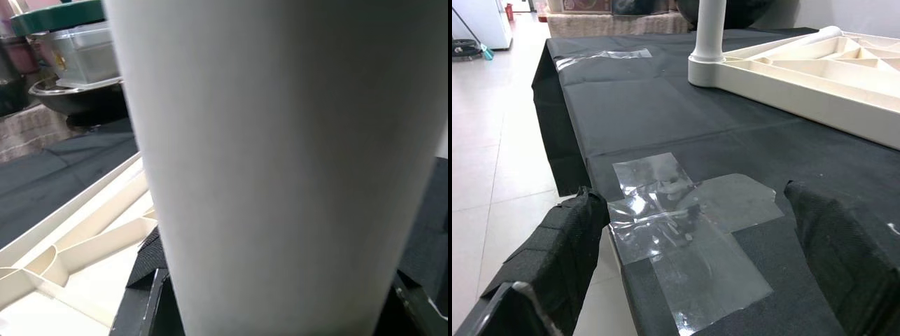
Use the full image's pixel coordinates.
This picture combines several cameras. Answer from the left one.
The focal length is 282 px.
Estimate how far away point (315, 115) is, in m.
0.039
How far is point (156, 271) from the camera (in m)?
0.066
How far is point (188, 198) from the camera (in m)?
0.050
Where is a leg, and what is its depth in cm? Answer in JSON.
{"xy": [281, 161], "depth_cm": 4.2}
